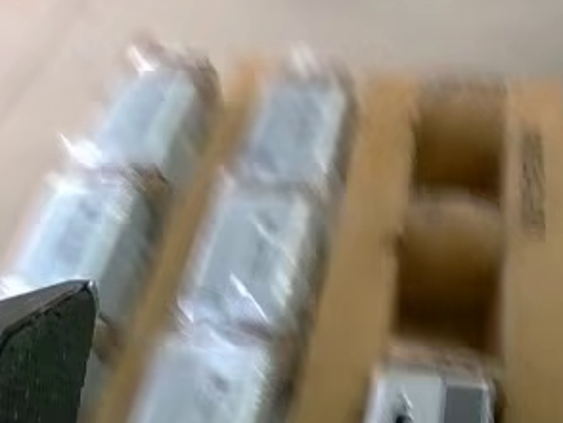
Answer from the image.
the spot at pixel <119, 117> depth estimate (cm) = 22.2
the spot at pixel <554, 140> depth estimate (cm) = 21.2
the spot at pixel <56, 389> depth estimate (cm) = 8.5
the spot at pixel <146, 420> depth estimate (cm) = 15.0
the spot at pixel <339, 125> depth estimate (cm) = 21.3
